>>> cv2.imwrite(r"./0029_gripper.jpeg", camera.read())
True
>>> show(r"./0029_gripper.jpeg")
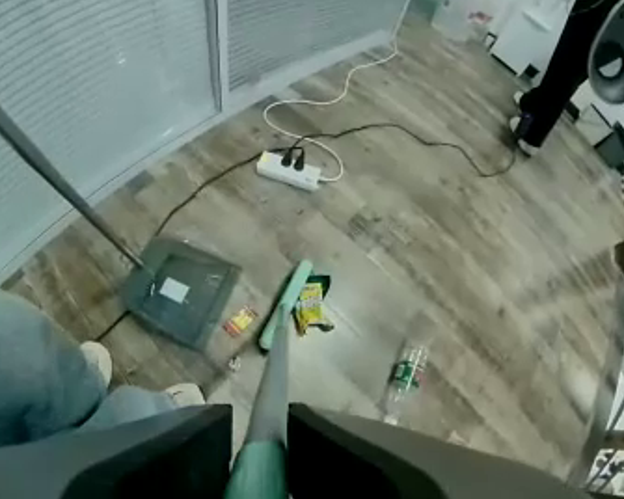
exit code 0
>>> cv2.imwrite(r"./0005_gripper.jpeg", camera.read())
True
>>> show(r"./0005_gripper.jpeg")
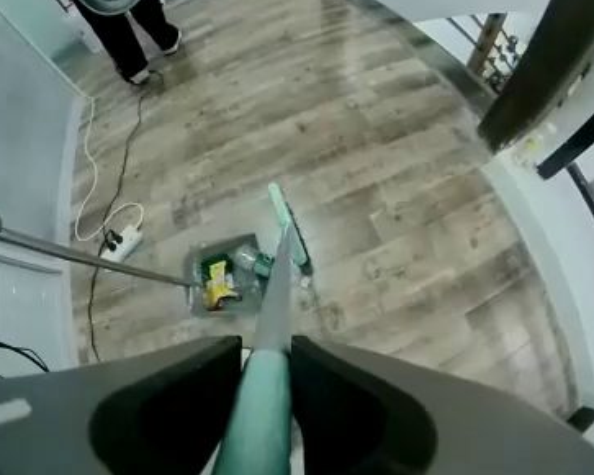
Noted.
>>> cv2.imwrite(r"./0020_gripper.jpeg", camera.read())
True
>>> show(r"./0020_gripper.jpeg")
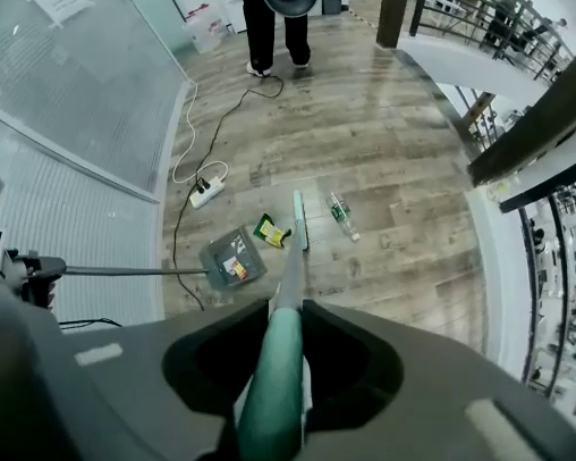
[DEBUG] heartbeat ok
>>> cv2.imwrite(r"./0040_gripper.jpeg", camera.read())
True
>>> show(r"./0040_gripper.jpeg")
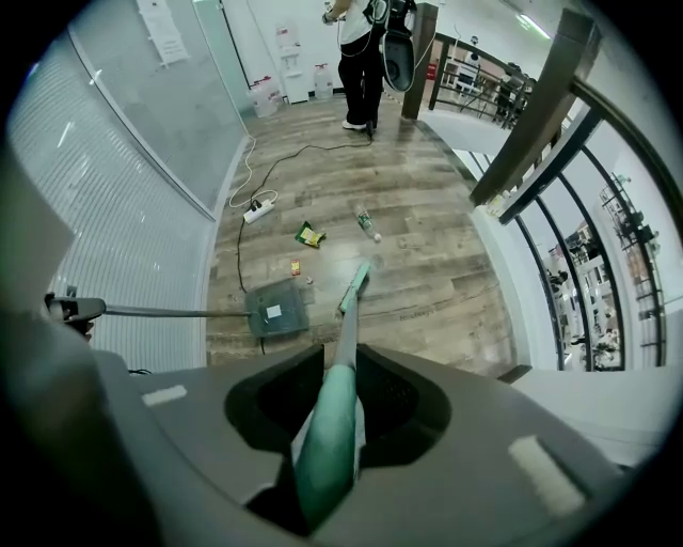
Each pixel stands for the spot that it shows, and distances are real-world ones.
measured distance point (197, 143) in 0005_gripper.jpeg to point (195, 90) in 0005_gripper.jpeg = 37 cm
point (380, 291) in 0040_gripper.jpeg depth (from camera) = 80 cm
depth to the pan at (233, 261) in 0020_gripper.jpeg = 81 cm
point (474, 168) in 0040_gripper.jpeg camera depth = 219 cm
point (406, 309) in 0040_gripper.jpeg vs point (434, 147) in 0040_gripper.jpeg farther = Point (434, 147) in 0040_gripper.jpeg
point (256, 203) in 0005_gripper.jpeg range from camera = 89 cm
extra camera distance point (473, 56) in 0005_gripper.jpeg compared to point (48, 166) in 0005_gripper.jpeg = 141 cm
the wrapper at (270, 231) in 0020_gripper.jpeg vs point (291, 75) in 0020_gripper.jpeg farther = Point (291, 75) in 0020_gripper.jpeg
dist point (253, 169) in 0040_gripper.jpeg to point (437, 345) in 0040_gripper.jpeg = 189 cm
